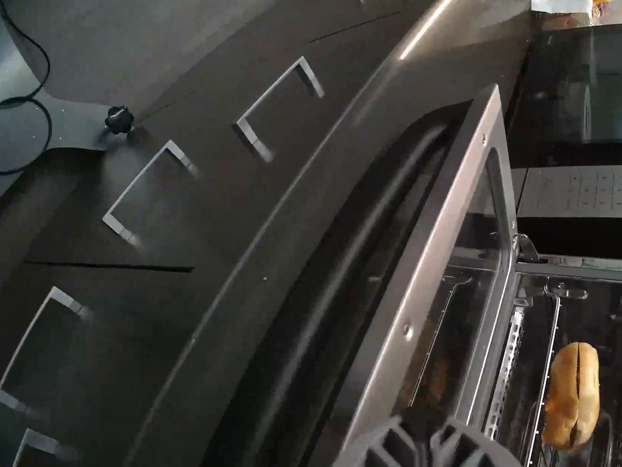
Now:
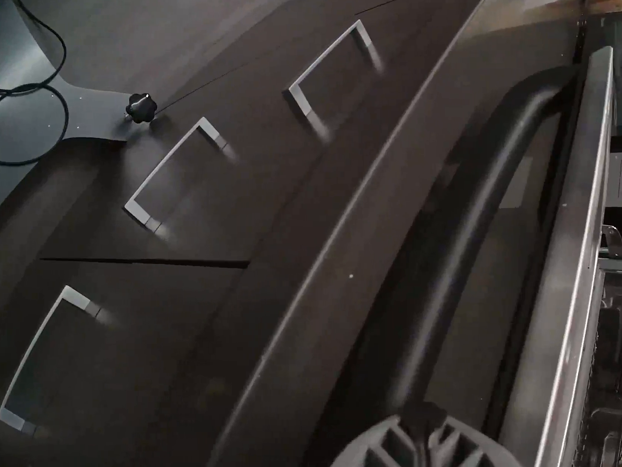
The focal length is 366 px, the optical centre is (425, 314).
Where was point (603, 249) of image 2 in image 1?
[520, 254]
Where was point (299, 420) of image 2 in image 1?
[223, 382]
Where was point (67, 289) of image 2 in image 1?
[54, 289]
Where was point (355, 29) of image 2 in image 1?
[299, 65]
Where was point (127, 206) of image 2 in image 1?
[104, 217]
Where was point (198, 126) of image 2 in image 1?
[166, 147]
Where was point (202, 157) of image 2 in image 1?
[169, 175]
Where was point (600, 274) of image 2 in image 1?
[515, 276]
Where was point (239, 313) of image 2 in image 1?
[183, 305]
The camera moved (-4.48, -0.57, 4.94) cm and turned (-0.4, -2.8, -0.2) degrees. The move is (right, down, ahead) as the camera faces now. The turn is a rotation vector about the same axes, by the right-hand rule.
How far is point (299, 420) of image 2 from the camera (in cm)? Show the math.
Match in image 1: (223, 382)
Lens distortion: too large to triangulate
Depth by eye ≈ 12.5 cm
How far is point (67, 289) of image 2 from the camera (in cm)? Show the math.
Match in image 1: (54, 289)
Lens distortion: too large to triangulate
Depth by eye ≈ 22.3 cm
